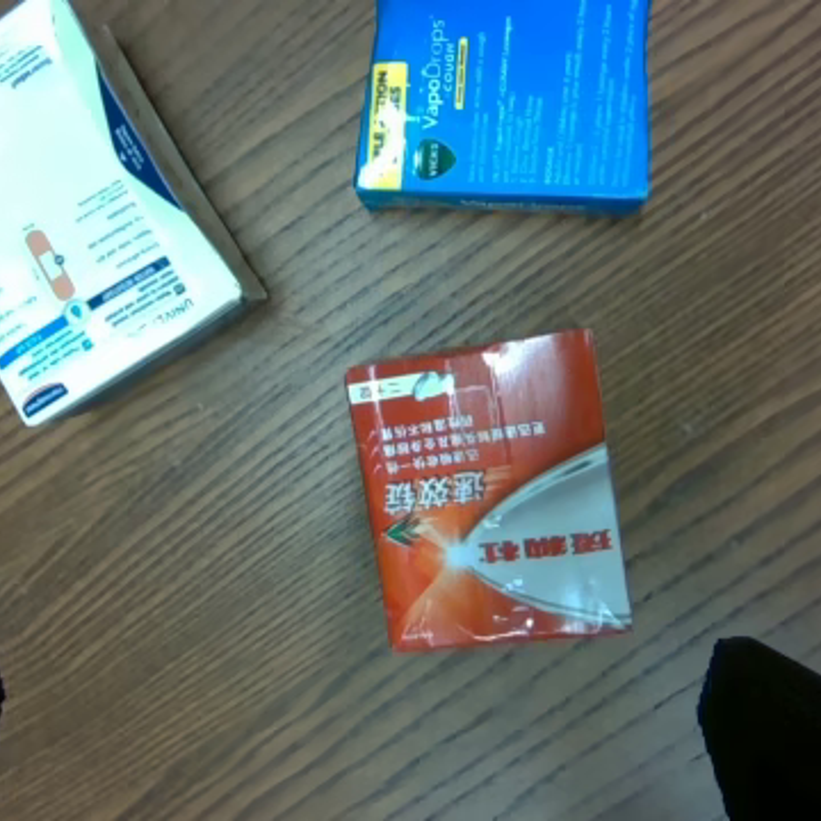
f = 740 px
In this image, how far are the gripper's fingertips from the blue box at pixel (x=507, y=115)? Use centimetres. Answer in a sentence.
Distance is 16.6 centimetres.
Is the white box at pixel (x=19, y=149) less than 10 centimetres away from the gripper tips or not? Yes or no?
No
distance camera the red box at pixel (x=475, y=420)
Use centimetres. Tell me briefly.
Maybe 21.3 centimetres.
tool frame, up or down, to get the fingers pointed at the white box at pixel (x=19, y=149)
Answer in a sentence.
To aim directly at the white box at pixel (x=19, y=149), the end effector must shift, in its own frame, up.
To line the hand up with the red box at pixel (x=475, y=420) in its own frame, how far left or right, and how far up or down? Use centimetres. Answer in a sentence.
To line the gripper up with the red box at pixel (x=475, y=420) in its own frame, it should move 3.8 centimetres right and 2.1 centimetres down.
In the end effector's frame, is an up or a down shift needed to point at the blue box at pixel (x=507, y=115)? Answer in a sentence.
To aim directly at the blue box at pixel (x=507, y=115), the end effector must shift, in its own frame, up.
